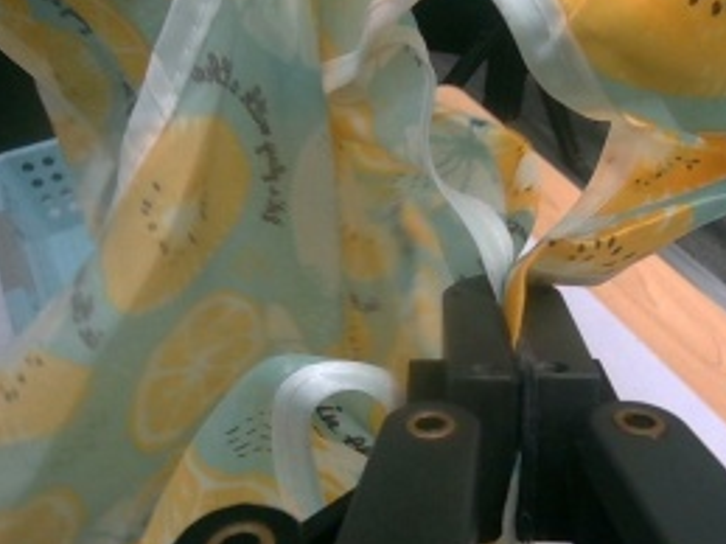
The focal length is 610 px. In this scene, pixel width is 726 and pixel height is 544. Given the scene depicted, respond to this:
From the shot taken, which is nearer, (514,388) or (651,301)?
(514,388)

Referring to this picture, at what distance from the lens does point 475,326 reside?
0.09 m

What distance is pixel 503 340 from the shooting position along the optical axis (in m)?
0.09

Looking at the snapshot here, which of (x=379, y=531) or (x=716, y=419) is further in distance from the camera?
(x=716, y=419)

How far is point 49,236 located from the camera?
0.55 m

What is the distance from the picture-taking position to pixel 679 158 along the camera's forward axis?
87 millimetres

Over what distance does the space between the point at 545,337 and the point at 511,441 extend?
16 mm

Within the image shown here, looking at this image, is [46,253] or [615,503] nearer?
[615,503]

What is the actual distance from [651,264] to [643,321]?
0.07 meters

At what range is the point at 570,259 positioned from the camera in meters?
0.10

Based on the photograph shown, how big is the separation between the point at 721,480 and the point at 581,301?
44.1 cm

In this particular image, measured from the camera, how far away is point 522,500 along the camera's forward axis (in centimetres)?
7.6

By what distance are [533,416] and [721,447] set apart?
1.305 feet

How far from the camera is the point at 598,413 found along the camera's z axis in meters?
0.07

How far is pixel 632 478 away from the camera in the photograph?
57mm

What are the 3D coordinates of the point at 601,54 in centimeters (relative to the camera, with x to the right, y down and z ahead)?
(3.3, -3.0, 8.1)

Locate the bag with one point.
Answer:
[197, 220]

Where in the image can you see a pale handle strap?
(292,427)

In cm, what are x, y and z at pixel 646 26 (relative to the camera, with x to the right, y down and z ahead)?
(3.7, -3.2, 7.7)
